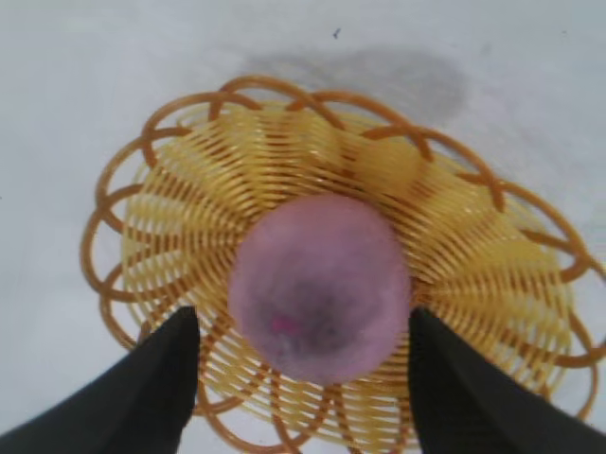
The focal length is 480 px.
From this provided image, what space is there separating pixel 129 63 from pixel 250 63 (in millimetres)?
54

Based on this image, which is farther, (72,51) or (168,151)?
(72,51)

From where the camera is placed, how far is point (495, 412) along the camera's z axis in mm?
77

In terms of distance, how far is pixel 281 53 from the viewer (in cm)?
20.6

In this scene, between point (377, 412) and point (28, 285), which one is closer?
point (377, 412)

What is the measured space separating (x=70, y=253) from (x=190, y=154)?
93 millimetres

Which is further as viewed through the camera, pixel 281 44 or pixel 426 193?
pixel 281 44

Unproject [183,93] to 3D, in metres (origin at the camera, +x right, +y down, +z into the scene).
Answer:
(-0.054, -0.054, 0.213)

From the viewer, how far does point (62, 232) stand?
0.23 meters

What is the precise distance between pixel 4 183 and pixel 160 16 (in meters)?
0.11

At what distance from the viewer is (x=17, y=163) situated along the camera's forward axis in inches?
8.96

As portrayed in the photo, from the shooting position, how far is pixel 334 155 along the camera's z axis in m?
0.17

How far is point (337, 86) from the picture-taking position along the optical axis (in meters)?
0.21

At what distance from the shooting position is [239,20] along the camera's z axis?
20.6 cm

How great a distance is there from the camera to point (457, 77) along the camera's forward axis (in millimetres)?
200

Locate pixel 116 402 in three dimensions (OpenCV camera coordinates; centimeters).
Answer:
(-3.0, 3.0, 7.9)

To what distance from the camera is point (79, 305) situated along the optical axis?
0.23m

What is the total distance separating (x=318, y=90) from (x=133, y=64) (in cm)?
8.2

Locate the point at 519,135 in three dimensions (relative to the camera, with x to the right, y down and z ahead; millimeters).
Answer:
(87, -33, 200)

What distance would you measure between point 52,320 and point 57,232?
0.04 metres

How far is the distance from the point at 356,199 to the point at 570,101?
0.319 feet
